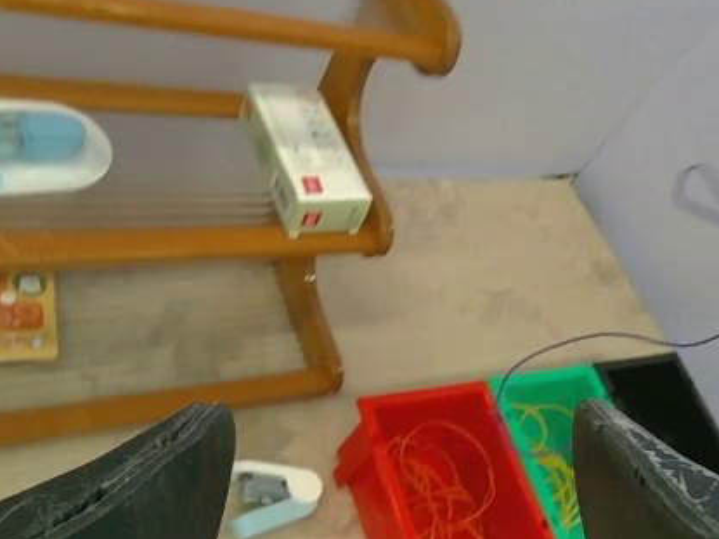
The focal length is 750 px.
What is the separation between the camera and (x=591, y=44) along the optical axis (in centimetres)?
76.3

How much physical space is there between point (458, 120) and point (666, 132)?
27.9 cm

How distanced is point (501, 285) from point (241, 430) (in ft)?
1.118

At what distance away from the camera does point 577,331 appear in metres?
0.796

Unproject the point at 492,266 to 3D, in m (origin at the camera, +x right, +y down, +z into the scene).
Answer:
(0.147, -0.004, 0.806)

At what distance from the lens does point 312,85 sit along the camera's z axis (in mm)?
591

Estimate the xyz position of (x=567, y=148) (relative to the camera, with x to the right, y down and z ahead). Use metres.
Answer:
(0.263, -0.153, 0.920)

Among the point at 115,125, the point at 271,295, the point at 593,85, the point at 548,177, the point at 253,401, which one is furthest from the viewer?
the point at 548,177

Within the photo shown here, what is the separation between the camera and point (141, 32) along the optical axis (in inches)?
20.36

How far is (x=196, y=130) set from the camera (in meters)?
0.536

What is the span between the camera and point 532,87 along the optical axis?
2.602 ft

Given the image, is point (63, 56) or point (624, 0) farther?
point (624, 0)

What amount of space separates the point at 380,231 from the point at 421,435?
0.172 m

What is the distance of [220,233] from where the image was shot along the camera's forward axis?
483mm

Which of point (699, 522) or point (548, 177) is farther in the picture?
point (548, 177)

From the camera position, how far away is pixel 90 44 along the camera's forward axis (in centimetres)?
51.7

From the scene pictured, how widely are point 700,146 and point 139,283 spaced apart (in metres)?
0.633

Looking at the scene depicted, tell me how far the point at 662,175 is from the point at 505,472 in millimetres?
493

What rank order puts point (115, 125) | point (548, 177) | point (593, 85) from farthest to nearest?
1. point (548, 177)
2. point (593, 85)
3. point (115, 125)

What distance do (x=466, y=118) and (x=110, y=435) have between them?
0.476 metres

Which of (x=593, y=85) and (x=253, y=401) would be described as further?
(x=593, y=85)

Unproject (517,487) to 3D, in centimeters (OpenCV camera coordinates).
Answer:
(12.0, 16.6, 55.2)

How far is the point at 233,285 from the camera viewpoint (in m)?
0.660
